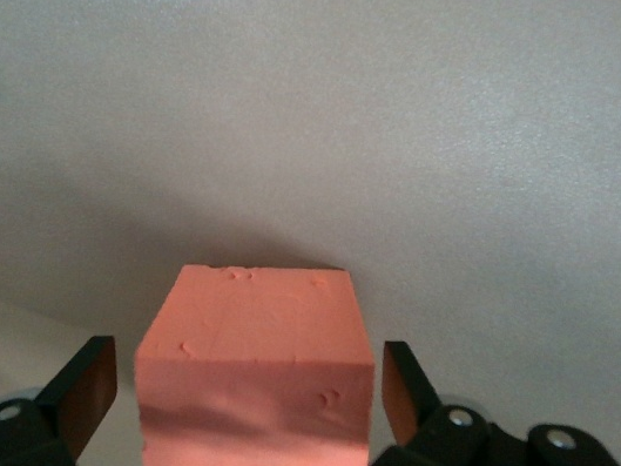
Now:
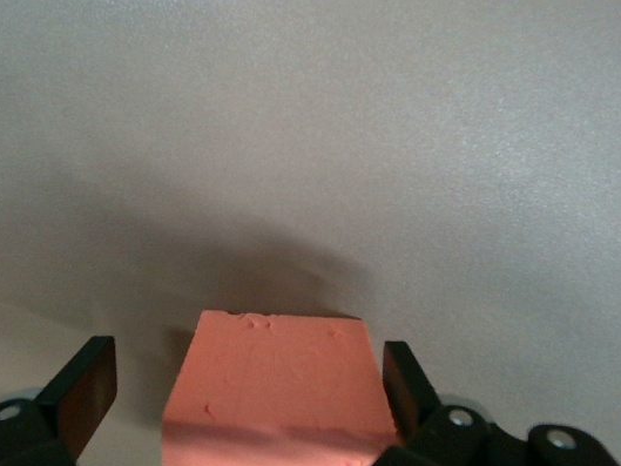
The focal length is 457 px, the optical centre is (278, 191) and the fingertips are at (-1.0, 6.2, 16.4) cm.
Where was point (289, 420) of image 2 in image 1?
[265, 355]
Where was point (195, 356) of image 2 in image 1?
[173, 302]
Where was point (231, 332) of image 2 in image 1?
[212, 283]
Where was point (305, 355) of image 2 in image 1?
[286, 300]
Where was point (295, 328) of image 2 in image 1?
[277, 278]
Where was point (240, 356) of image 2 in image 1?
[219, 302]
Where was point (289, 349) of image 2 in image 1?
[270, 296]
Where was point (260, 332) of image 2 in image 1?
[241, 282]
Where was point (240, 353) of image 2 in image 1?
[219, 300]
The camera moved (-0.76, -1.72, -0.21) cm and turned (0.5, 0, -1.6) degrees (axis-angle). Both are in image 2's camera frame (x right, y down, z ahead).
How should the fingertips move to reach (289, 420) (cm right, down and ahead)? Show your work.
In image 1: (265, 355)
Lens distortion: small
Without the rotation = (265, 355) rotated by (-0.5, 0, 1.6) degrees = (260, 359)
Shift in y = 359 − 420 = -61 px
Pixels from centre = 359 − 191 = 168 px
Depth = (focal length × move down − pixels from centre × move ahead) ÷ shift = (457 × (-1.72) − 168 × (-0.21)) ÷ (-61) = (-786.04 − (-35.28)) ÷ (-61) = -750.76 ÷ (-61) = 12.3 cm
Right of the camera = (x − centre x) × depth ÷ focal length = (289 − 278) × 12.3 ÷ 457 = 0.3 cm
Down from the camera = (y − centre y) × depth ÷ focal length = (420 − 191) × 12.3 ÷ 457 = 6.2 cm
From the fingertips = (right, down, depth) − fingertips = (0.3, 6.2, 12.3) − (-1.0, 6.2, 16.4) = (1.3, 0.0, -4.1) cm
Between the fingers? maybe
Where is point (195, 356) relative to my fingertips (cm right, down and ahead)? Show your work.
In image 1: (173, 302)
Lens distortion: small
Without the rotation = (173, 302) rotated by (-0.5, 0, 1.6) degrees = (170, 303)
Shift in y = 303 − 356 = -53 px
Pixels from centre = 303 − 191 = 112 px
Depth = (focal length × move down − pixels from centre × move ahead) ÷ shift = (457 × (-1.72) − 112 × (-0.21)) ÷ (-53) = (-786.04 − (-23.52)) ÷ (-53) = -762.52 ÷ (-53) = 14.4 cm
Right of the camera = (x − centre x) × depth ÷ focal length = (195 − 278) × 14.4 ÷ 457 = -2.6 cm
Down from the camera = (y − centre y) × depth ÷ focal length = (356 − 191) × 14.4 ÷ 457 = 5.2 cm
From the fingertips = (right, down, depth) − fingertips = (-2.6, 5.2, 14.4) − (-1.0, 6.2, 16.4) = (-1.6, -1.0, -2.0) cm
Between the fingers? maybe
